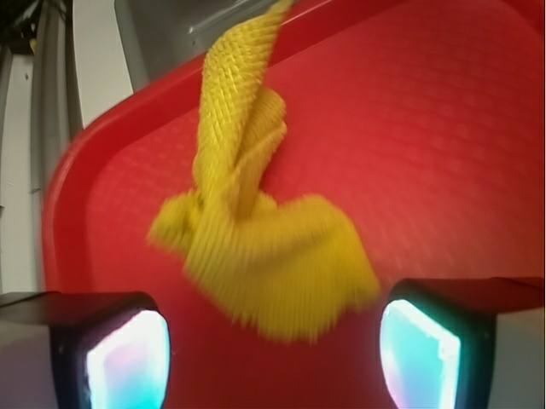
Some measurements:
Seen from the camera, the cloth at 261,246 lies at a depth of 12 centimeters.
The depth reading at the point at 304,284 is 12 centimeters.
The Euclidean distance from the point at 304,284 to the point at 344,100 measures 9 centimeters.
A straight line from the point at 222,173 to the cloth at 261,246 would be 3 centimeters long.
